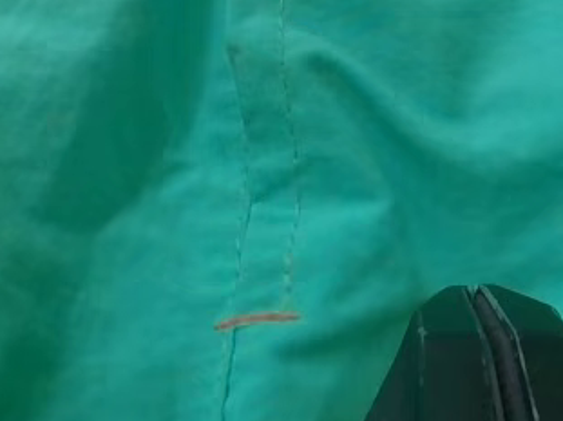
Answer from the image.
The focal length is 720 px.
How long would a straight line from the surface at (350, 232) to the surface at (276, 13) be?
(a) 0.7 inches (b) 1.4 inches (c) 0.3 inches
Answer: (b) 1.4 inches
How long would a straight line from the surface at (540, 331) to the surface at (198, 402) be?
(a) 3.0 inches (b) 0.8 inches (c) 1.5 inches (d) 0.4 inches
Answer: (c) 1.5 inches
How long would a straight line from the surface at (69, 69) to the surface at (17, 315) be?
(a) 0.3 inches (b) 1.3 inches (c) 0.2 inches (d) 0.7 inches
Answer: (b) 1.3 inches
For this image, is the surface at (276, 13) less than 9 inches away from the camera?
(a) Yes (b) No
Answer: (a) Yes
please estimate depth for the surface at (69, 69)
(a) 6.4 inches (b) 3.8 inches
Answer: (b) 3.8 inches
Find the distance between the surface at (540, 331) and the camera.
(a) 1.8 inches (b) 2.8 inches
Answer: (b) 2.8 inches
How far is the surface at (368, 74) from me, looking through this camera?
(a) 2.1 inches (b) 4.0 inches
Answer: (b) 4.0 inches
